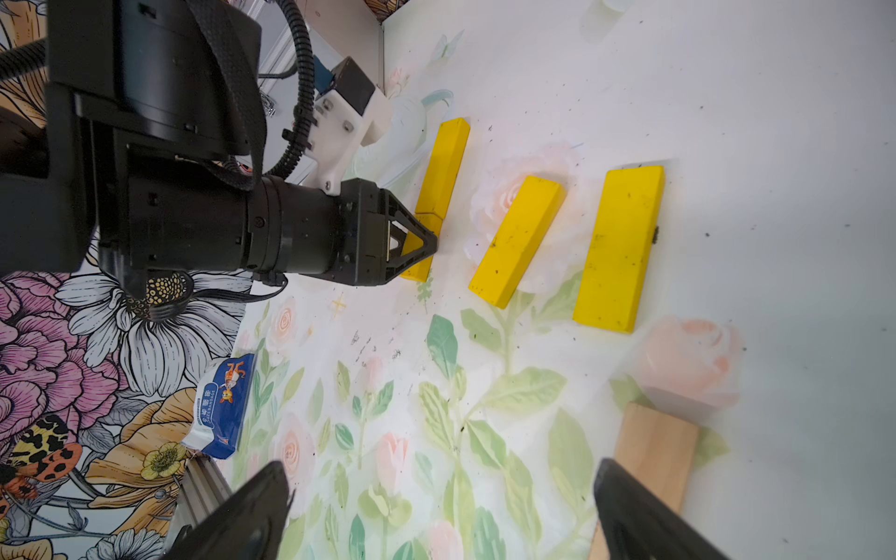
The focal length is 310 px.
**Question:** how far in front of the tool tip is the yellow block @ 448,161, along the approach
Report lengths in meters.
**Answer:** approx. 0.26m

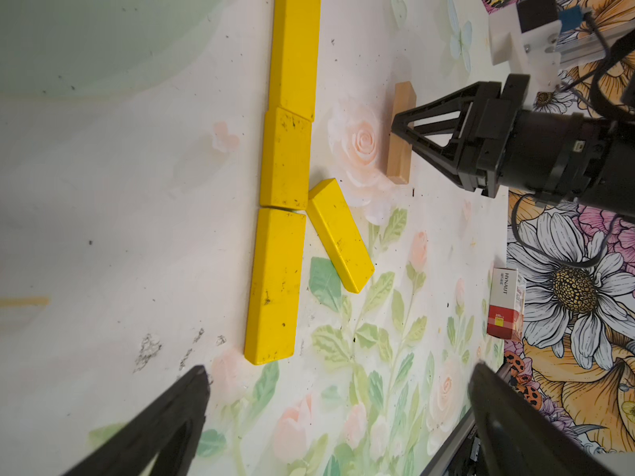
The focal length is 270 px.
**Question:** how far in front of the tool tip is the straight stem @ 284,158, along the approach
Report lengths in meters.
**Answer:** approx. 0.11m

